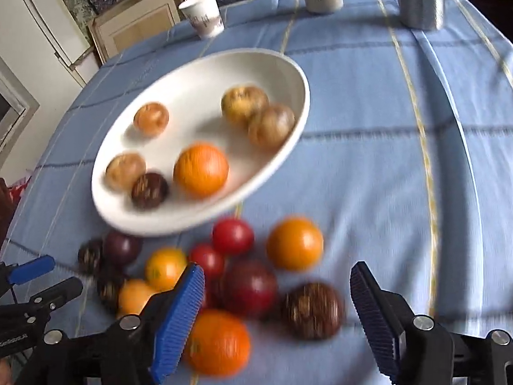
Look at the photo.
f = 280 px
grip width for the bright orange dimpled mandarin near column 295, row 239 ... 37mm
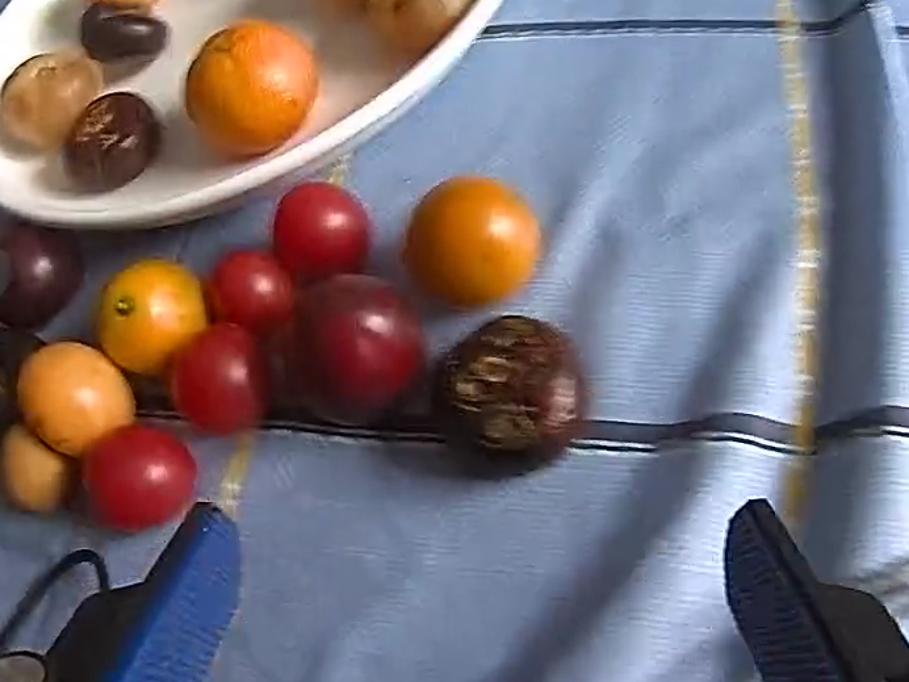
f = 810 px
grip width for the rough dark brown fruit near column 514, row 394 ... 39mm
